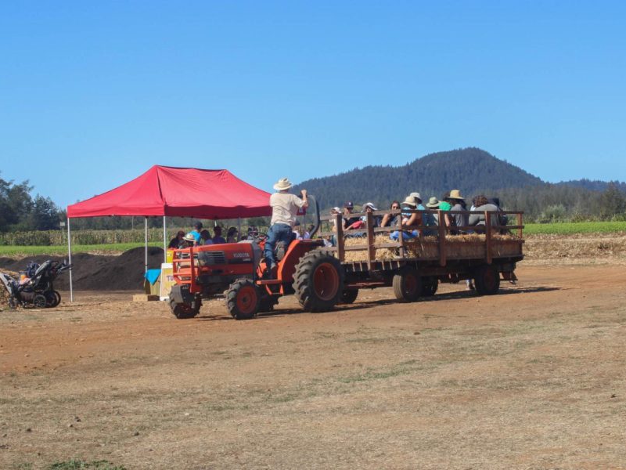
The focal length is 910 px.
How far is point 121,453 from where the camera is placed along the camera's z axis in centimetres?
653

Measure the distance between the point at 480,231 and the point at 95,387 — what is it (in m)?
12.2

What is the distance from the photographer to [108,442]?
271 inches

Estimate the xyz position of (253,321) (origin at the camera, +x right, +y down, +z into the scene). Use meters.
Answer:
(-1.04, 1.51, 15.79)

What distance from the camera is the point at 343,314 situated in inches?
648

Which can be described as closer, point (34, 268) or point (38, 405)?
point (38, 405)

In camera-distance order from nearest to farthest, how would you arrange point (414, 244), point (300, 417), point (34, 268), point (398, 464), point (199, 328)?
1. point (398, 464)
2. point (300, 417)
3. point (199, 328)
4. point (414, 244)
5. point (34, 268)

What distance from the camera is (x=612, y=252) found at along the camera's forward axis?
37353 mm

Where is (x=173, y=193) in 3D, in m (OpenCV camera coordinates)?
(-3.57, -1.07, 23.20)

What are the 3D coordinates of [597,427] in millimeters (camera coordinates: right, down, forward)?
(2112, 1427, 6696)

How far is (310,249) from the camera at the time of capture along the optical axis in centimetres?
1736

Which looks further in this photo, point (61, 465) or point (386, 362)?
point (386, 362)

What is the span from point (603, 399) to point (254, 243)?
10.3 meters

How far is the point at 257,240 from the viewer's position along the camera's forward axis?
58.3 ft

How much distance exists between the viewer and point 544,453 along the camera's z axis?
6044 millimetres

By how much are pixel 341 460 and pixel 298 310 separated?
1181 cm

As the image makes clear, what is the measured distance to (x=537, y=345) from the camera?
11218 mm

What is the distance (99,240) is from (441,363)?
6011cm

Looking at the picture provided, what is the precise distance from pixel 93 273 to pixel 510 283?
15146 millimetres

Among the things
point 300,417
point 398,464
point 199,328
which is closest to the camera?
point 398,464

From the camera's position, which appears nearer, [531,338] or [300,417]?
[300,417]

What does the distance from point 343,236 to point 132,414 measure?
35.1ft

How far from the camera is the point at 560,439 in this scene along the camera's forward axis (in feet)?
21.0
